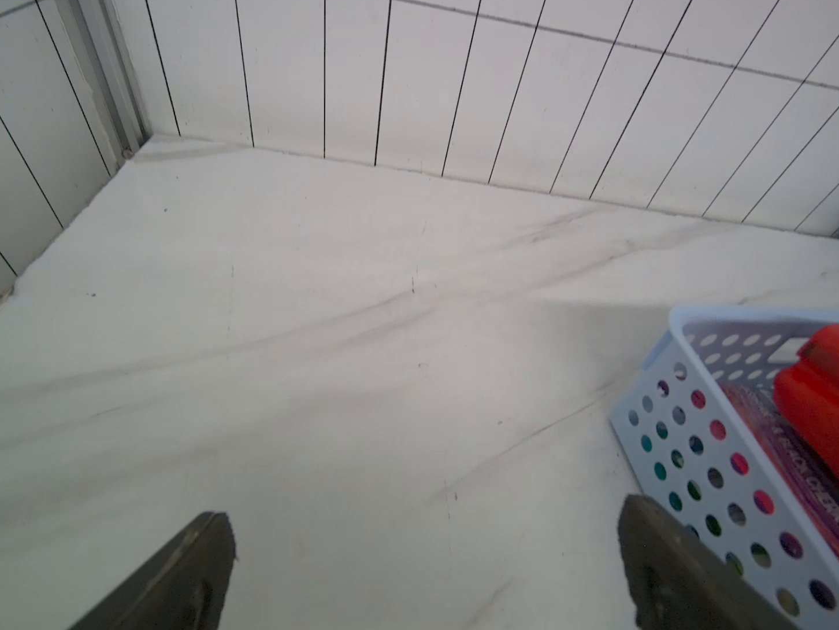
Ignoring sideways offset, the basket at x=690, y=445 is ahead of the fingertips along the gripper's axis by 3.2 inches.
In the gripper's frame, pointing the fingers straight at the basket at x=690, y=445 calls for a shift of 5.7 inches to the right and 2.3 inches down.
